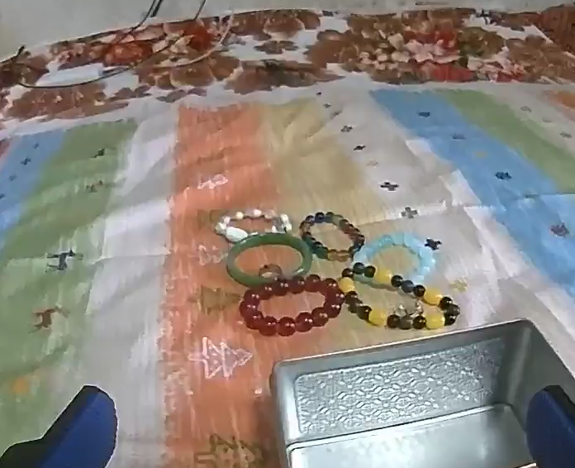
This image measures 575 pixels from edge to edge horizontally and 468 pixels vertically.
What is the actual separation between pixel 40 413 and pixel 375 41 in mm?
951

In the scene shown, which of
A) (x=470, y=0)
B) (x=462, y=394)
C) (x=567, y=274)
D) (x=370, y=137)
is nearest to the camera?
(x=462, y=394)

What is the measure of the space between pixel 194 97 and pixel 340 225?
47.2 centimetres

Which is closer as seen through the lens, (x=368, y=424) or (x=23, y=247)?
(x=368, y=424)

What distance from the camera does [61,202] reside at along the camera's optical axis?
0.543 meters

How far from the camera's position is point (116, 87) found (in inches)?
35.57

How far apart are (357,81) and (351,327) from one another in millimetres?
614

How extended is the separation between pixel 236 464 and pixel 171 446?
4.0 centimetres

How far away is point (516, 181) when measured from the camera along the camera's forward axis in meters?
0.533

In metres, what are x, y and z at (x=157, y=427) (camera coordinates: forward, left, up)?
(0.280, 0.079, -0.114)

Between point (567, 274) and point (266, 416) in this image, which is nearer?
point (266, 416)

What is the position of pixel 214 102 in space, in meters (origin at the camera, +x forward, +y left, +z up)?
(0.807, 0.121, 0.215)

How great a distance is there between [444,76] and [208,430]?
2.646 ft

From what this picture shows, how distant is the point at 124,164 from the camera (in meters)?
0.616

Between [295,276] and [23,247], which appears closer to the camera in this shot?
[295,276]

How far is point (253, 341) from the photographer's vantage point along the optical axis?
0.349 metres

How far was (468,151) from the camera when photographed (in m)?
0.604

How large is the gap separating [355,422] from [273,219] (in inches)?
10.08

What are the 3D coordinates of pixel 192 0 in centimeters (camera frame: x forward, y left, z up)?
(106.0, 22.1, 53.2)

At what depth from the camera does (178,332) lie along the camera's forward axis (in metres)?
0.356

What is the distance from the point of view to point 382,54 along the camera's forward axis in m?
0.977

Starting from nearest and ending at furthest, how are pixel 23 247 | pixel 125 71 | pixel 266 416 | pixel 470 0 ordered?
1. pixel 266 416
2. pixel 23 247
3. pixel 125 71
4. pixel 470 0

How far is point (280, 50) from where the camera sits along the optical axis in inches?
38.85
